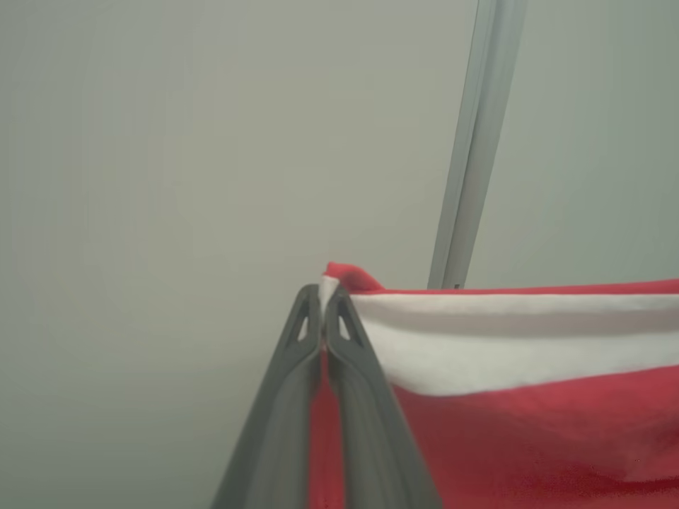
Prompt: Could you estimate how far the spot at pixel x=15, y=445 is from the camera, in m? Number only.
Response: 0.367

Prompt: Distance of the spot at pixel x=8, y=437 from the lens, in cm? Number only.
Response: 36.2

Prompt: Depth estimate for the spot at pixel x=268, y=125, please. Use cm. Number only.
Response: 38.5

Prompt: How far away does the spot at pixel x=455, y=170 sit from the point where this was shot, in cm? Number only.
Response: 44.1

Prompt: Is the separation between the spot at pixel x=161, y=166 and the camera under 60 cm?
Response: Yes.

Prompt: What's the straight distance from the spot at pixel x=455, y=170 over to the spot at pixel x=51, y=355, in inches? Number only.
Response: 20.3

